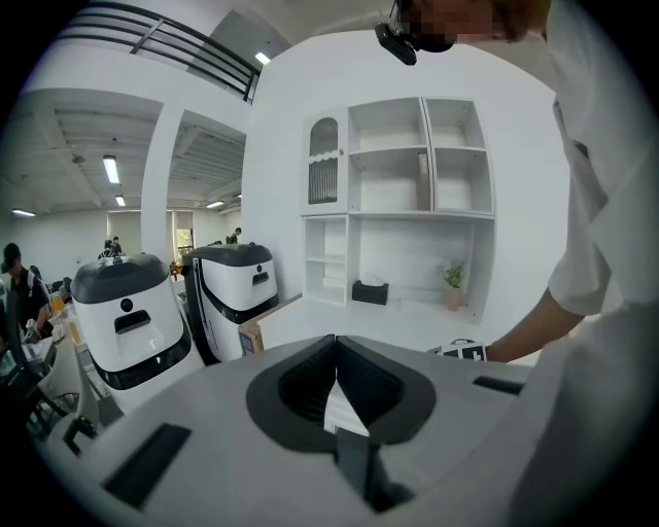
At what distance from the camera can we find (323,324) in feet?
2.211

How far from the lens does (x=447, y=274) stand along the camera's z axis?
0.720 metres

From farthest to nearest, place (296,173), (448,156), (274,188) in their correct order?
(274,188) → (296,173) → (448,156)

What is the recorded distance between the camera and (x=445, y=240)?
0.778m

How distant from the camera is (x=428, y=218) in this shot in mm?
720

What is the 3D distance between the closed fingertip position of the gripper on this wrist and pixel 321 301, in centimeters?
82.7

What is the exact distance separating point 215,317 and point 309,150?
119.2 centimetres

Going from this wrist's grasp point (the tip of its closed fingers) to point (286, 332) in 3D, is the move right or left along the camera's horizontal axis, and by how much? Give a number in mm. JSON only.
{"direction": "left", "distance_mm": 196}

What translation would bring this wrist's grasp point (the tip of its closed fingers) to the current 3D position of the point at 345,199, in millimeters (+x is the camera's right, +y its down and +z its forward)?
(61, -361, 635)

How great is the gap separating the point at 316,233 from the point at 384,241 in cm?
43.9

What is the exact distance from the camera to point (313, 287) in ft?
3.376

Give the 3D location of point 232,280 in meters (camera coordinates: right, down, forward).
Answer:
(-0.609, 0.123, 0.854)

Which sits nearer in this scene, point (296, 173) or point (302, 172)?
point (302, 172)

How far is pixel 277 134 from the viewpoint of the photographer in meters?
1.158

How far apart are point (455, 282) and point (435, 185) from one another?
0.502m

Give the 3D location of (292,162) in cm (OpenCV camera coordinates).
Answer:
(-31.5, -80.3, 112.4)

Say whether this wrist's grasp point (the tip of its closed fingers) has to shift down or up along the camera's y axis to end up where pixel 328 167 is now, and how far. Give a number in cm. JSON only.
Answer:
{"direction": "up", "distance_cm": 55.3}

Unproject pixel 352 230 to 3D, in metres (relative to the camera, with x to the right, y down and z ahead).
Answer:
(0.115, -0.167, 0.835)

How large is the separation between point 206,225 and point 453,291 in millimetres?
6796

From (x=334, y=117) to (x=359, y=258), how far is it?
2.874 feet

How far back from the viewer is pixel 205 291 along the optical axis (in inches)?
33.22

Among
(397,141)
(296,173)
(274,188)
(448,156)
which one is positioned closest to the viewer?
(448,156)

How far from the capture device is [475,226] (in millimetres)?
677

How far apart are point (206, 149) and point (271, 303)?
257.7 centimetres

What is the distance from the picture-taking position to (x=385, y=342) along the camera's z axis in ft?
1.769

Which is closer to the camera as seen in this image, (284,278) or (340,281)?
(340,281)

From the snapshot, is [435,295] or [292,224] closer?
[435,295]
